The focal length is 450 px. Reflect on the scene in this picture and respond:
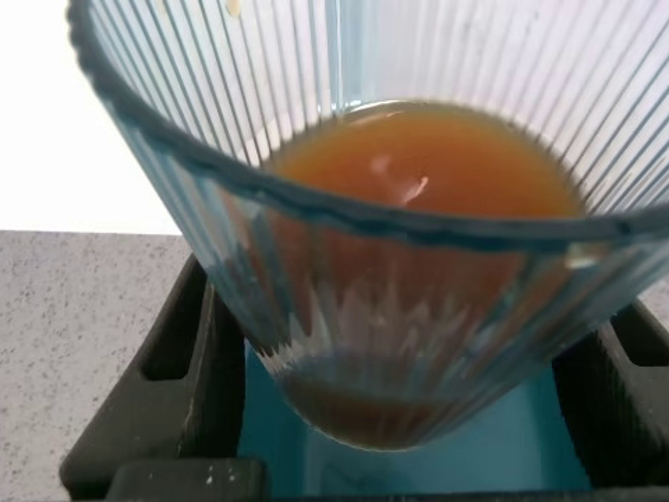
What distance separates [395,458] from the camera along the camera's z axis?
29.0 cm

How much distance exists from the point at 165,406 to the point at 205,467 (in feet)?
0.050

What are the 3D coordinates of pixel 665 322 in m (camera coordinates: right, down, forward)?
(0.253, 0.055, 0.330)

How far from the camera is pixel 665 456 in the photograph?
63 mm

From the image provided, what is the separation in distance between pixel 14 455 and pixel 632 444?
389 millimetres

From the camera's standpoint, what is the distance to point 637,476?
0.069 meters

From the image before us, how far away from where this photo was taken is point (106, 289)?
0.406m

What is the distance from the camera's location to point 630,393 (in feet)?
0.232

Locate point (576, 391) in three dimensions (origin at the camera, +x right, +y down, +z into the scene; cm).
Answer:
(4.9, 2.8, 8.9)

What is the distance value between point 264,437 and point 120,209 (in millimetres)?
270

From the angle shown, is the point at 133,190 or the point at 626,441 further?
the point at 133,190

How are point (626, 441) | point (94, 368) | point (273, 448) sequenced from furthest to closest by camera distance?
1. point (94, 368)
2. point (273, 448)
3. point (626, 441)

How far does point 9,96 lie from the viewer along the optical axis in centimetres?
34.9

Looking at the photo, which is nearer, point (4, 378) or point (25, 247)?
point (4, 378)

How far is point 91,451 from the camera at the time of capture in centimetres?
6.8

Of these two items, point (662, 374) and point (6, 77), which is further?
point (6, 77)

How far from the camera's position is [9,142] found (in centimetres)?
38.5

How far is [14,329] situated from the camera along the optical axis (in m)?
0.390

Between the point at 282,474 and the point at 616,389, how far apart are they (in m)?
0.245

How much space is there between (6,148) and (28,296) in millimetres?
129

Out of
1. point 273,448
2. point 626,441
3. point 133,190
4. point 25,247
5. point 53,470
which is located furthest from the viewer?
point 25,247

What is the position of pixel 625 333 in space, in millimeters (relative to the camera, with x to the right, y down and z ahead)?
(55, 16, 82)

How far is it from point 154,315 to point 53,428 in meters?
0.104
